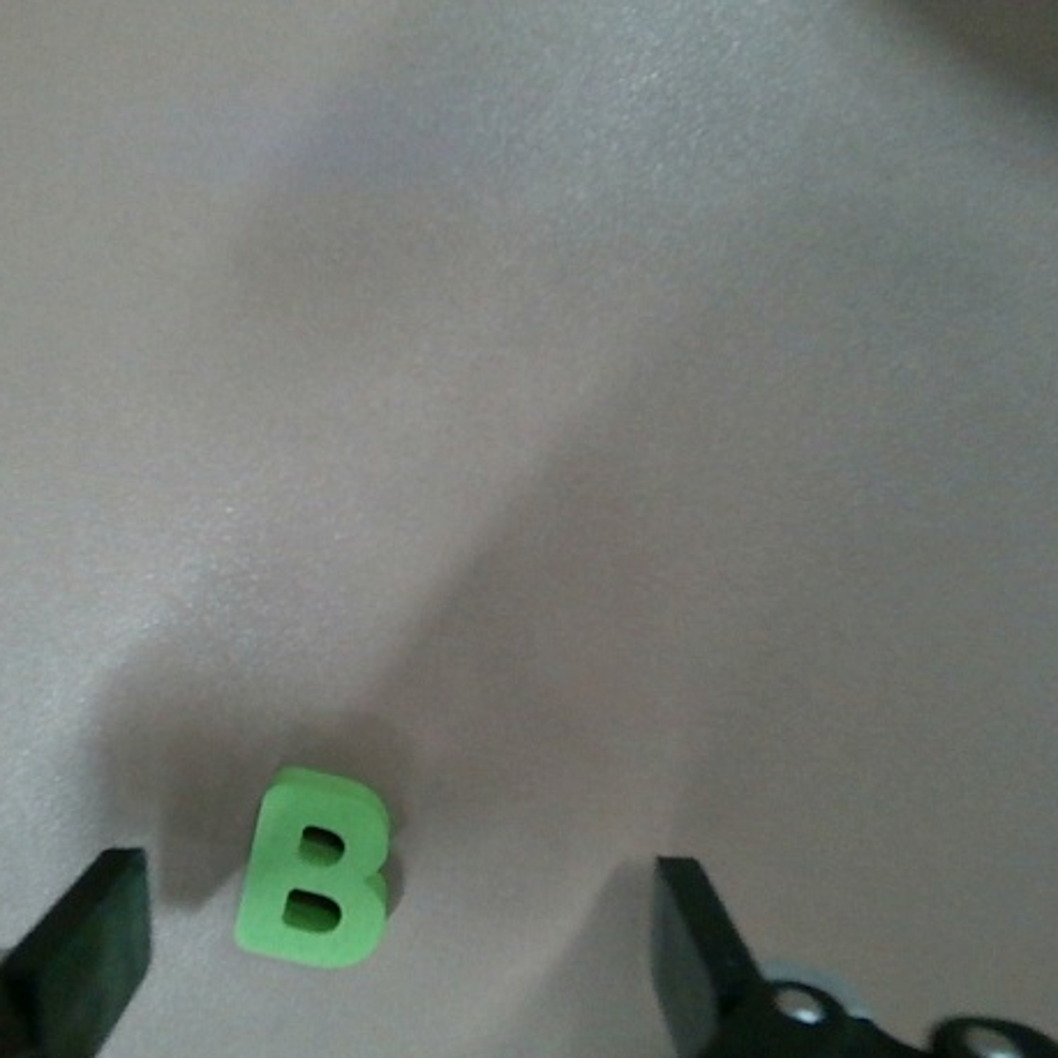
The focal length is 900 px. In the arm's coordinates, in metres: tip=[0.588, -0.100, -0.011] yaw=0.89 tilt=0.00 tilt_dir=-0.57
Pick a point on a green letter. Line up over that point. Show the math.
Green letter: at (315, 906)
Going straight down, the gripper lands at: (401, 902)
Offset right in the picture ≈ -0.015 m
Offset up in the picture ≈ 0.004 m
Picture right, in the arm's axes = (cos(yaw), sin(yaw)) = (cos(0.89), sin(0.89)) = (0.629, 0.777)
Picture up, in the arm's axes = (-sin(yaw), cos(yaw)) = (-0.777, 0.629)
Move = offset right × picture right + offset up × picture up = -0.015 × (0.629, 0.777) + 0.004 × (-0.777, 0.629) = (-0.013, -0.009) m
New position = tip + move = (0.588, -0.100) + (-0.013, -0.009) = (0.575, -0.109) m
Distance to move = √((-0.013)² + (-0.009)²) = 0.016 m
Lined up before moving (within 0.02 m)? 0.016 < 0.02, so yes
